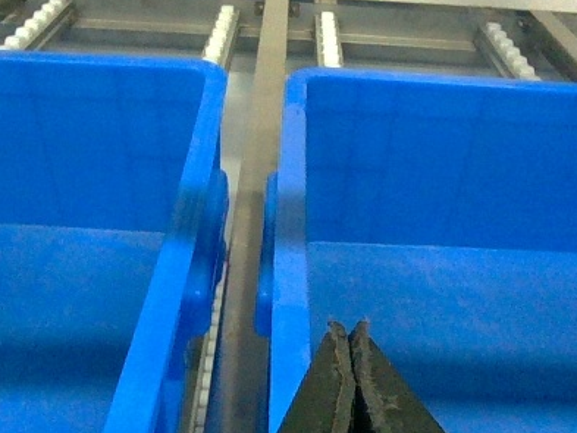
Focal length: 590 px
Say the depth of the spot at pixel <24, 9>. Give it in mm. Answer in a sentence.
Measured from the camera, the spot at pixel <24, 9> is 998 millimeters away.

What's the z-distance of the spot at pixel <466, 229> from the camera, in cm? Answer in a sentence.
Measured from the camera, the spot at pixel <466, 229> is 50.3 centimeters away.

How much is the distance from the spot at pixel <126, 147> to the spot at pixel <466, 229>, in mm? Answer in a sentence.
distance from the spot at pixel <126, 147> to the spot at pixel <466, 229> is roughly 288 millimeters

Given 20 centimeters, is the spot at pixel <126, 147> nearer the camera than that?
no

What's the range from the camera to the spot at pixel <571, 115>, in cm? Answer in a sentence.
The spot at pixel <571, 115> appears at a camera distance of 43.4 centimeters.

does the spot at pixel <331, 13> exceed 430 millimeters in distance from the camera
yes

